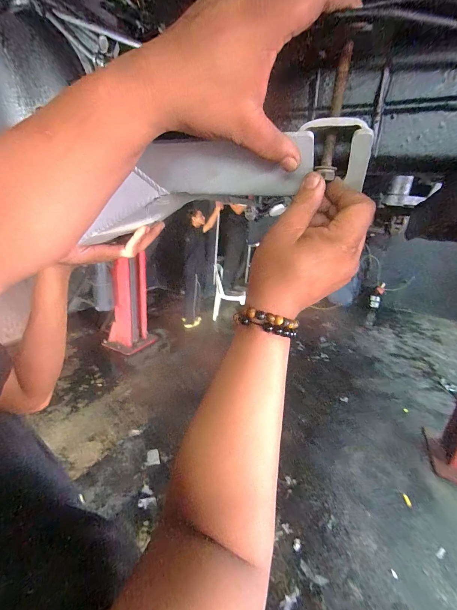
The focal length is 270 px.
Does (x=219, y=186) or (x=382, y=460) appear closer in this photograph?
(x=219, y=186)

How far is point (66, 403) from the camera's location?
199.3cm

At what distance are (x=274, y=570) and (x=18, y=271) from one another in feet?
5.273

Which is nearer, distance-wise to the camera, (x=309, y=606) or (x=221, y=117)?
(x=221, y=117)

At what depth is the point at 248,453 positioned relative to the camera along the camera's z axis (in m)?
0.241

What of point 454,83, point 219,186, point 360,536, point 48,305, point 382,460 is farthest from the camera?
point 382,460

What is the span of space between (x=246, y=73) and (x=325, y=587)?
1769 mm

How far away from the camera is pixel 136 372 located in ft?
7.927

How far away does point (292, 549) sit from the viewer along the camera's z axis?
51.41 inches

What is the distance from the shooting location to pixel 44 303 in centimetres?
43.1

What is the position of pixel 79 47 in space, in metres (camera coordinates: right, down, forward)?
(-0.163, -0.282, 0.294)

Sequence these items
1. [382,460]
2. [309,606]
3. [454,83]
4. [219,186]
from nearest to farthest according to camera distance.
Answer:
[454,83] → [219,186] → [309,606] → [382,460]

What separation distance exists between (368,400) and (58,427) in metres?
2.410

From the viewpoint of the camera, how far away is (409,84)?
0.710 ft

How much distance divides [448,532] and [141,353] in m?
2.549

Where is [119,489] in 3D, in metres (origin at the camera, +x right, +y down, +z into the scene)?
(-0.586, 0.989, 1.446)

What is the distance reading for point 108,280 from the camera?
2262mm

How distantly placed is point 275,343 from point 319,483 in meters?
1.788

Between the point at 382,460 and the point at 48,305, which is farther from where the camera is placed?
the point at 382,460

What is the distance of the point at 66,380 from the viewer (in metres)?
2.203

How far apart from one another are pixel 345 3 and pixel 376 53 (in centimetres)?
5.9

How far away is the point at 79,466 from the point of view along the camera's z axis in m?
1.547

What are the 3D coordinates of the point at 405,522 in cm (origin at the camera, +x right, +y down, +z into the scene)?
(95.7, 117.3, 144.8)
